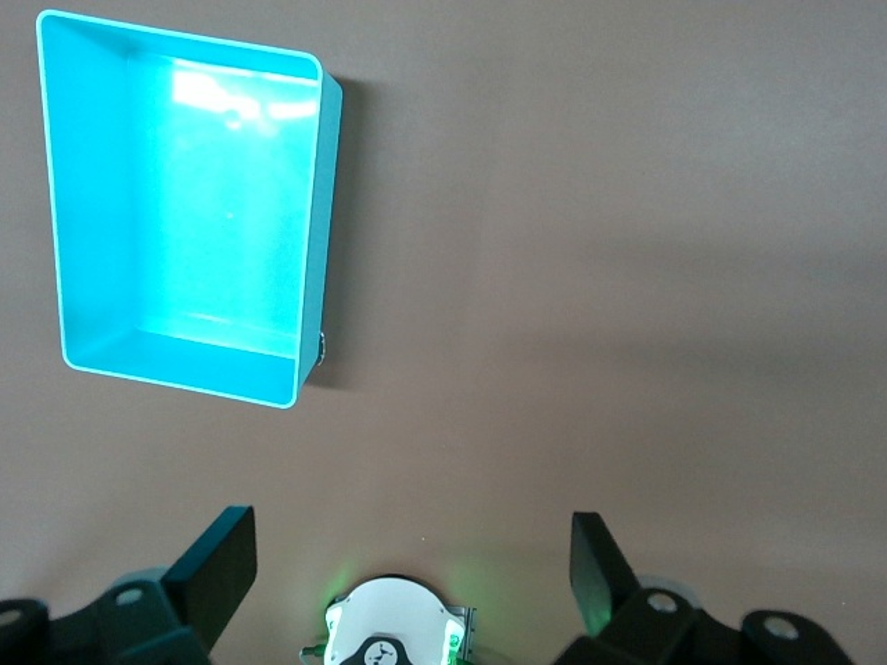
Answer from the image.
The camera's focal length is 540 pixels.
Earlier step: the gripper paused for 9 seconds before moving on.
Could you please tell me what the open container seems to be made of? It seems to be made of plastic.
Tell me whether the jaws would still fall short of the teal bin at pixel (312, 222) once pushed 70 centimetres along their axis. Answer yes or no. No.
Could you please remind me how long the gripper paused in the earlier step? The gripper paused for 9 seconds.
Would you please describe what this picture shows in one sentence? The picture shows an empty bright blue bin on a plain greyish-brown surface, with two dark gripper fingers and a white rounded device along the bottom edge.
Which way, up or down in the wrist camera picture, should the jaws move so they point straight at the teal bin at pixel (312, 222)? Up.
How far do the fingertips need to slide left or right to match up with the teal bin at pixel (312, 222)? Roughly is fine. Don't use digits. Left: twelve centimetres.
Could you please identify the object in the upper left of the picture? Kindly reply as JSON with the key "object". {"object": "bin"}
